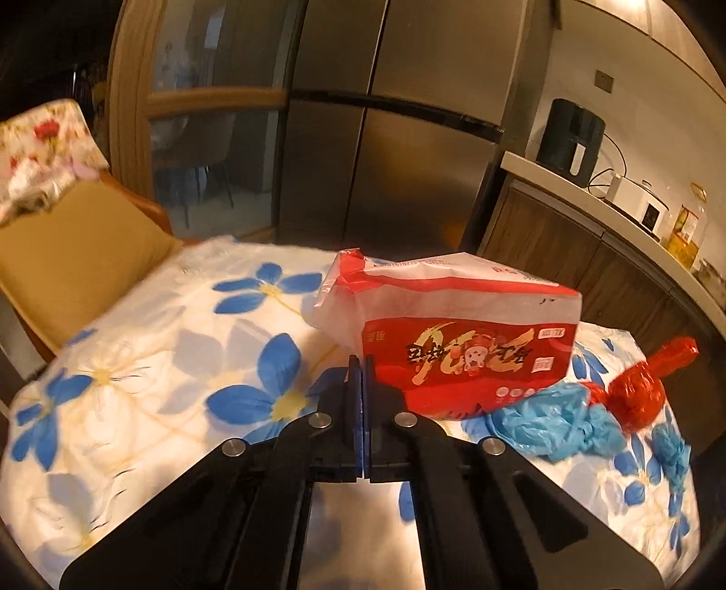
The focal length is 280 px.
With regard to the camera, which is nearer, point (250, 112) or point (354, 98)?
point (354, 98)

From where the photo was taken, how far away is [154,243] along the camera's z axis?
17.87 inches

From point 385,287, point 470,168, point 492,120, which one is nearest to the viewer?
point 385,287

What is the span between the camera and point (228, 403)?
141 mm

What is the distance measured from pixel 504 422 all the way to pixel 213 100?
38.61 inches

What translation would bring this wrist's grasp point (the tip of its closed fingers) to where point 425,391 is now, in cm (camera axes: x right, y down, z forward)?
(3.4, 1.4, 0.6)

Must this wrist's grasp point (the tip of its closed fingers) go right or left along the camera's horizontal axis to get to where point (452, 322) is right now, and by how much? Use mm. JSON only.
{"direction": "right", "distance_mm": 42}

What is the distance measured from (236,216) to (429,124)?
80.7 centimetres

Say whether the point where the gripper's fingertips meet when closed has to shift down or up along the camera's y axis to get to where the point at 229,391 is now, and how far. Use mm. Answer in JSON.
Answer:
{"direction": "down", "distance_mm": 21}

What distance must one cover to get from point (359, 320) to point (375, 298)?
0.039 ft

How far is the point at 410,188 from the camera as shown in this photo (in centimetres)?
67.6

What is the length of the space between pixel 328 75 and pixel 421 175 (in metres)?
0.437

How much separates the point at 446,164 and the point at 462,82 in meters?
0.212

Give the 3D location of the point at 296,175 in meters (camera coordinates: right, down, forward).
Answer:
(-0.225, -0.426, 0.898)

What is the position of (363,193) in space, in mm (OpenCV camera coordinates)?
(6, -298, 769)

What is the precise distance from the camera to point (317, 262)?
0.303 metres

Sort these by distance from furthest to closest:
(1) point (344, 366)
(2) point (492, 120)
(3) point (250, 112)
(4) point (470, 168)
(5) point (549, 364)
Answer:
(3) point (250, 112) > (4) point (470, 168) > (2) point (492, 120) > (1) point (344, 366) > (5) point (549, 364)

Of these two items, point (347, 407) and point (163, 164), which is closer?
point (347, 407)

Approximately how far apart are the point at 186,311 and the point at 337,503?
7.11 inches

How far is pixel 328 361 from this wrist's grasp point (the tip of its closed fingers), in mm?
58

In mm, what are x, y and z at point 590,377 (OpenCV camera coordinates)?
(247, 86, 218)

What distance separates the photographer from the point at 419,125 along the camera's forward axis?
57.7 centimetres

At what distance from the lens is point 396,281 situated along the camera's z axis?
115 mm

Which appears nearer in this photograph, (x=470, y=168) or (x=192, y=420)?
(x=192, y=420)

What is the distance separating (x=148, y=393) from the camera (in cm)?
12.6

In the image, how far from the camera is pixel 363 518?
10.5 centimetres

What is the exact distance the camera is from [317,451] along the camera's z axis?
0.227 ft
